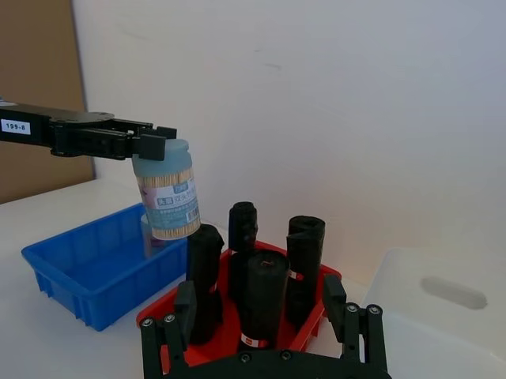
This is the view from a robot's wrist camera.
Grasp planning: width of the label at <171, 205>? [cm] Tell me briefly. Probably around 4.3 centimeters.
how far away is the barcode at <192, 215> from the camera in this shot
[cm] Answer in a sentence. The barcode at <192, 215> sits about 28.2 centimeters away.
